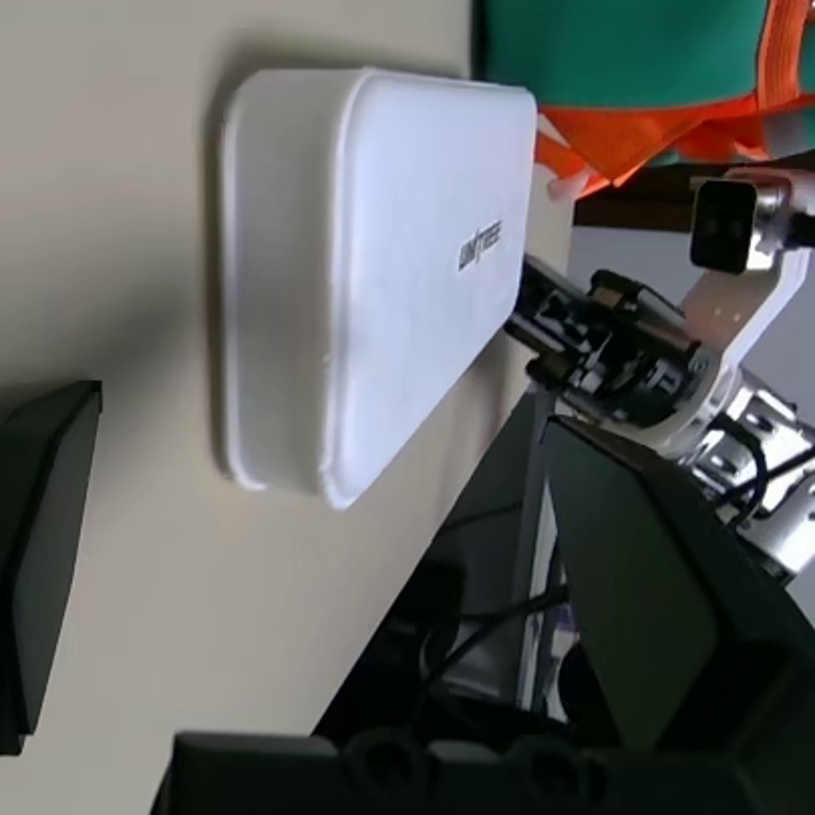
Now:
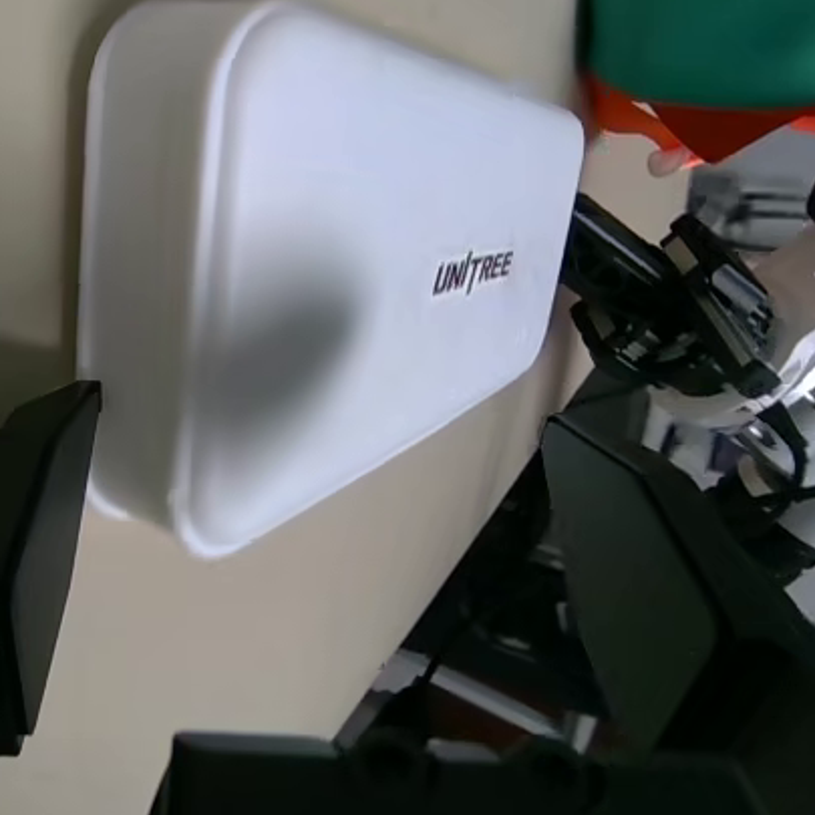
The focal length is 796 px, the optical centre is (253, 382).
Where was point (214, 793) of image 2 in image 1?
on the gripper
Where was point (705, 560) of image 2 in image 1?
on the gripper
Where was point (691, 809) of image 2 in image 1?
on the gripper
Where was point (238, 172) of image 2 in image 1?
moved
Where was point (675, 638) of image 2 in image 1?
on the gripper
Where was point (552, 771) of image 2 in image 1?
on the gripper
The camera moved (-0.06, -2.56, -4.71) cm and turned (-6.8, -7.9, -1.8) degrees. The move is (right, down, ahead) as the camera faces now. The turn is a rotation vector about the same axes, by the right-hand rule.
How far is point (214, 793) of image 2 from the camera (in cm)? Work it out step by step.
Match in image 1: it moves with the camera, so can't triangulate
Estimated depth: about 5.8 cm
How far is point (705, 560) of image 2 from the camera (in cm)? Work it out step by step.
Match in image 1: it moves with the camera, so can't triangulate
Estimated depth: about 8.6 cm
